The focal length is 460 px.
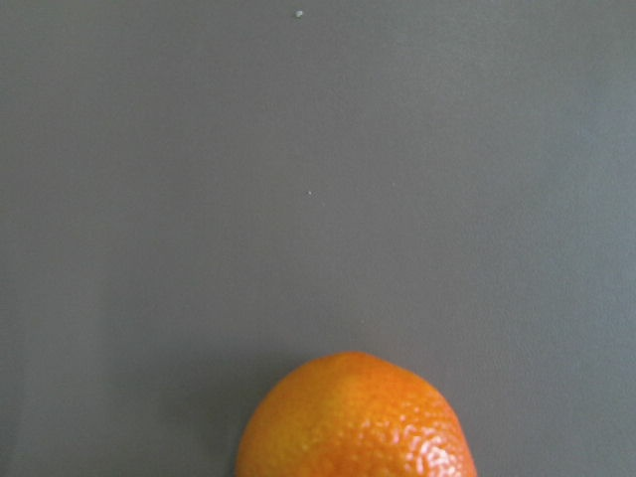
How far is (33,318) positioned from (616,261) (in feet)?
0.746

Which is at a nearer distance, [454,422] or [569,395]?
[454,422]

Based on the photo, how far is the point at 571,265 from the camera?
0.176m

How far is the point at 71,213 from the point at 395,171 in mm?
130

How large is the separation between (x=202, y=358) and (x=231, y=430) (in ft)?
0.096

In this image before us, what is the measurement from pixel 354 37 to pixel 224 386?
0.481ft

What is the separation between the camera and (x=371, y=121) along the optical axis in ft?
0.597

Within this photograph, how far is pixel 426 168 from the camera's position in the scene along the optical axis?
180 mm

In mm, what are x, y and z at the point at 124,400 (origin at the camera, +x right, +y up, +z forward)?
(-75, -63, 177)

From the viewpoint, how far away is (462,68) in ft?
0.599

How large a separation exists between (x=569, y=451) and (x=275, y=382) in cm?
11.3

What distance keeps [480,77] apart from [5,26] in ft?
0.644

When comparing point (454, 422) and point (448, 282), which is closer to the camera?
point (454, 422)

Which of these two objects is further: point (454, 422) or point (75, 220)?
point (75, 220)

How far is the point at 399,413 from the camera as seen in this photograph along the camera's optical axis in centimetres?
13.0

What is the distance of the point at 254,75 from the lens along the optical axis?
0.185 m

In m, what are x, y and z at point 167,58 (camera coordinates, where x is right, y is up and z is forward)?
(-0.062, 0.073, 0.187)

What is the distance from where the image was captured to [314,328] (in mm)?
177

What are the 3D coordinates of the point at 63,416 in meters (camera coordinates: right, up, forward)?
(-0.099, -0.069, 0.177)

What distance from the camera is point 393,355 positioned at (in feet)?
0.574

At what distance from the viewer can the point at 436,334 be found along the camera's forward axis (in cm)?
17.5
